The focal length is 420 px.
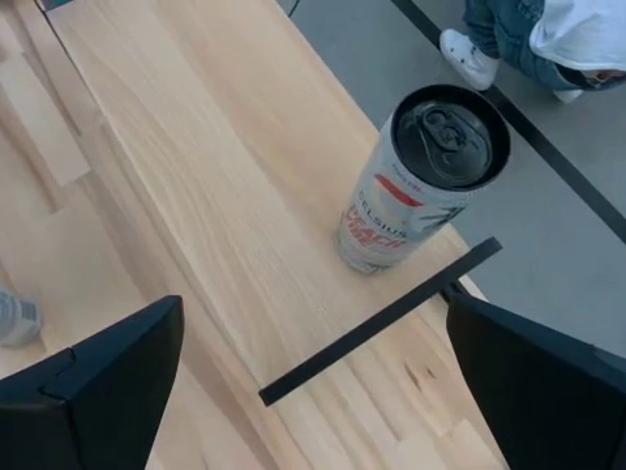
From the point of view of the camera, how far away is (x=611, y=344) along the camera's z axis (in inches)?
53.49

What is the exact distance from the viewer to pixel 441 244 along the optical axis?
0.34 meters

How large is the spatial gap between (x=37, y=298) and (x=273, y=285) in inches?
11.47

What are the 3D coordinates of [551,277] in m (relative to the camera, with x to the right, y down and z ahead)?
(0.753, 0.135, 1.406)

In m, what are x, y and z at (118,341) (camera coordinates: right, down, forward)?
(-0.036, 0.020, 0.075)

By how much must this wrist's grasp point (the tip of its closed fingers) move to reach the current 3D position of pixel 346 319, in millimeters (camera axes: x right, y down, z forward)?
(22, 43, 210)

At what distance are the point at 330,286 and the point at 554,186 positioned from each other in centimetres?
146.0

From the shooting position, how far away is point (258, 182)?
34.9 centimetres

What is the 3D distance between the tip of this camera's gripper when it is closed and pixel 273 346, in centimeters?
20.9

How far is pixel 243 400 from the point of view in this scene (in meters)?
0.43

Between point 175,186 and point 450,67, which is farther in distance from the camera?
point 450,67

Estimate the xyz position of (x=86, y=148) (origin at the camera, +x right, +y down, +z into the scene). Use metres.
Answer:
(-0.276, -0.106, 0.497)

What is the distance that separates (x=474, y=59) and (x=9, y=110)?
148.7 centimetres

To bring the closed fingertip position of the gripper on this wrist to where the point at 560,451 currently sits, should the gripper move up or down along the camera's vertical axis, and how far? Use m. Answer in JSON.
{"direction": "down", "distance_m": 0.017}

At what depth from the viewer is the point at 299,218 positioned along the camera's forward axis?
0.34 metres

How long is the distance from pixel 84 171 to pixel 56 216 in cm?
6.2

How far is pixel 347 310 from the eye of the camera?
0.32 metres

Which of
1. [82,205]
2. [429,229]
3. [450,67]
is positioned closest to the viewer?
[429,229]

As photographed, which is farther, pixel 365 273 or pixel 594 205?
pixel 594 205

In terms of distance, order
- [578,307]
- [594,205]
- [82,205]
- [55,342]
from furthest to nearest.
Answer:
[594,205], [578,307], [82,205], [55,342]

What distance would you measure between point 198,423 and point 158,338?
14.91 inches

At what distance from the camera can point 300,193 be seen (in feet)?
1.15

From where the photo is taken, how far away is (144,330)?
81mm

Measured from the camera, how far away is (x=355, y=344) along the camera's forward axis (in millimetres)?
285

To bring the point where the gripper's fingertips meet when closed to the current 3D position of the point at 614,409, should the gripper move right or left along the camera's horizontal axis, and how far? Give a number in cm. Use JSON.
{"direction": "right", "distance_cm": 4.1}

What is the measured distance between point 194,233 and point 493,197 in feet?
4.42

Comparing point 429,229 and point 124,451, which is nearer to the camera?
point 124,451
